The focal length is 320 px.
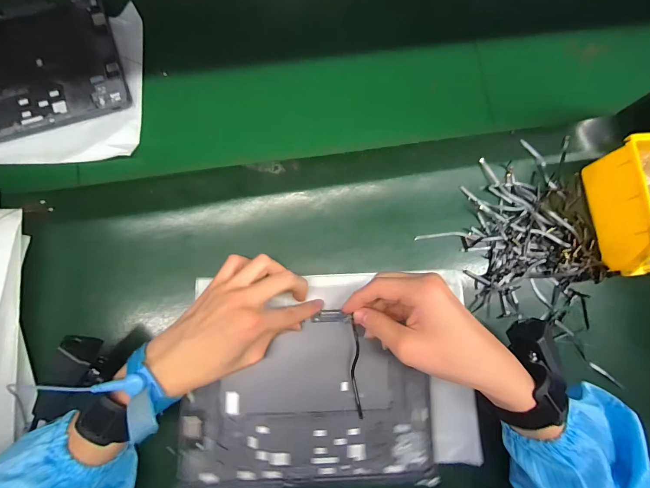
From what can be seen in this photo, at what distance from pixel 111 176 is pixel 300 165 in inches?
8.53

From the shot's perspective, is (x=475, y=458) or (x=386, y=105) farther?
(x=386, y=105)

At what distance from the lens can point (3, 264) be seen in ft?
0.969

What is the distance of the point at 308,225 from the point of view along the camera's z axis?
1.176 ft

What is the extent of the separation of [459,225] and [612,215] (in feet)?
0.527

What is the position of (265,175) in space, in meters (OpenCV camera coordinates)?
(-0.068, -0.078, 0.361)

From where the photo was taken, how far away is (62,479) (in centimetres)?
23.9

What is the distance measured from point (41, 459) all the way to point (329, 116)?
51.8 centimetres

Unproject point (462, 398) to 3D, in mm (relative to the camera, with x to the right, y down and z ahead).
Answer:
(145, 164, 327)

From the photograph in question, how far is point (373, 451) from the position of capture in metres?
0.317

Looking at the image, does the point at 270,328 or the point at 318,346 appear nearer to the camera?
the point at 270,328

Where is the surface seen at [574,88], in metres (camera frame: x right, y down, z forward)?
(0.327, -0.203, 0.421)

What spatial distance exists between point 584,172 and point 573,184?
0.68 inches

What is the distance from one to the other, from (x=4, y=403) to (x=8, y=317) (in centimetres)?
7.9

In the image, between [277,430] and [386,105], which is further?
[386,105]

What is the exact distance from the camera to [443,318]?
24.8cm

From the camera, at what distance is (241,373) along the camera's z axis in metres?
0.326

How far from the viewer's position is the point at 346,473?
1.025 ft

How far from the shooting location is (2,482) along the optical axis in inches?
8.85

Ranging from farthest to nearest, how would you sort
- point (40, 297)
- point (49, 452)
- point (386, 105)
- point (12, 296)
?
point (386, 105)
point (40, 297)
point (12, 296)
point (49, 452)

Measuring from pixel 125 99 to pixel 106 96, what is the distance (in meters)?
0.023

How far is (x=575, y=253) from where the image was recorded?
0.359 m

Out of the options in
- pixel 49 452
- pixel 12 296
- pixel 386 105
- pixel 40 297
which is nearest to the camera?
pixel 49 452
